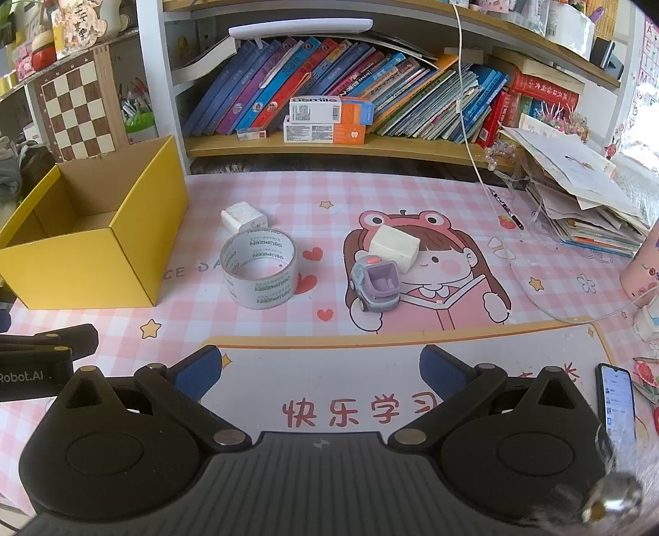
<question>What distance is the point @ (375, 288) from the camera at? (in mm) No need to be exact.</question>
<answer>294</answer>
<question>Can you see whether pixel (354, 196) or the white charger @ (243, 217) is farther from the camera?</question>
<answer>pixel (354, 196)</answer>
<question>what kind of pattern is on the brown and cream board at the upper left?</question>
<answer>it has a checkerboard pattern of alternating brown and cream squares.</answer>
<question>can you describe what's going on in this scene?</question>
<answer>a robot's black gripper is reaching over a desk with a cartoon-printed cover, where a few small items and an open box are sitting. behind it there's a shelf packed with books, plus a messy pile of papers on the right. a phone with its screen on lies near the right edge.</answer>
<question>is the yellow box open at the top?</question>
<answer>yes, it's open and you can see inside it.</answer>
